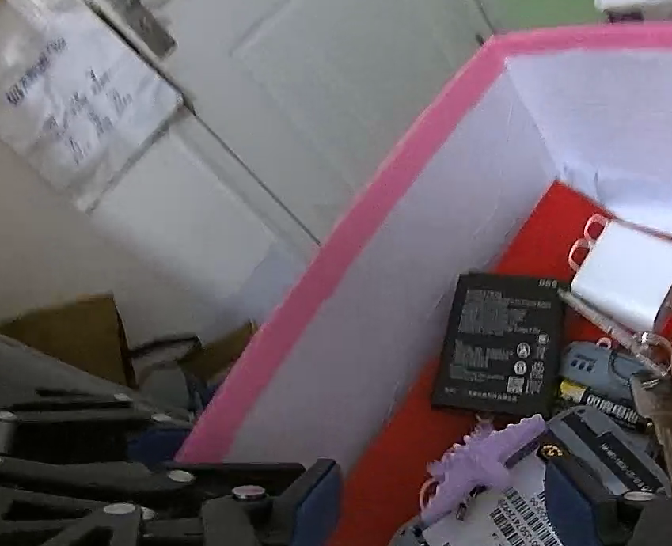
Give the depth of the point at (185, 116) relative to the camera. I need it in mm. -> 1175
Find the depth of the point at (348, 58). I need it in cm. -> 136.1
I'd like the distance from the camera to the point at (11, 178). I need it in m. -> 1.008
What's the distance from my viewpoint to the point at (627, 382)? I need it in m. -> 0.200
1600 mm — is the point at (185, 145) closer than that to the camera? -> Yes.
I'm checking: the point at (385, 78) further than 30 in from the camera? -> Yes.
